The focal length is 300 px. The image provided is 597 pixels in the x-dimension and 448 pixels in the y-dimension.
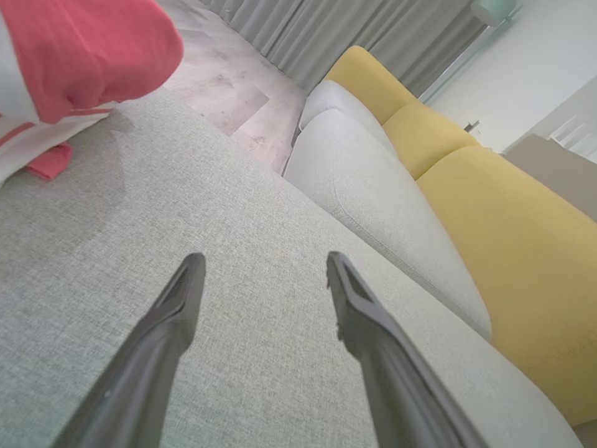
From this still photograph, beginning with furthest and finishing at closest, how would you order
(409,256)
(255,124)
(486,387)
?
(255,124) → (409,256) → (486,387)

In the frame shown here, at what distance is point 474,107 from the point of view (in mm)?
2368

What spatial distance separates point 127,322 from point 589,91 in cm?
223.2

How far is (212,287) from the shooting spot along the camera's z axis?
0.19 m

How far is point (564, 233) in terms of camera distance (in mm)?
871

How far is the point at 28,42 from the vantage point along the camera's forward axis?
3.71 inches

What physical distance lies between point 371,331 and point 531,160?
6.306 ft

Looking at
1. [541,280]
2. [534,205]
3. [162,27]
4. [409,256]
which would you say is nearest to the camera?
[162,27]

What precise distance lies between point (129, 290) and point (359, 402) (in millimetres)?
167

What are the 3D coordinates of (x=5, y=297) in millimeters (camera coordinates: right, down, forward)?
(-124, 31, 112)

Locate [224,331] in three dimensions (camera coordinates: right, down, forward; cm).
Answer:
(-4.3, 6.3, 17.2)

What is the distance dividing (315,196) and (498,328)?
1.940 feet

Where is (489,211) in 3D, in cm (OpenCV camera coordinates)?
(66.0, -4.0, 112.1)

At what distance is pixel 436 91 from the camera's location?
3.17 m

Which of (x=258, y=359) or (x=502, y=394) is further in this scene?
(x=502, y=394)

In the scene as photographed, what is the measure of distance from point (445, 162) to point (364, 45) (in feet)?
7.54

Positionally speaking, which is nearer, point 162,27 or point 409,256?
point 162,27

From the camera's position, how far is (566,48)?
1.93 m

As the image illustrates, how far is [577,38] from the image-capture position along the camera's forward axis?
6.245 feet

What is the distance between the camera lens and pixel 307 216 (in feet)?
1.19

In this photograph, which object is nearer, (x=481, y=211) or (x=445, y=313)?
(x=445, y=313)

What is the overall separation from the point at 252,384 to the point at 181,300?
10.9cm

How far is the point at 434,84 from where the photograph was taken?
337.1 cm
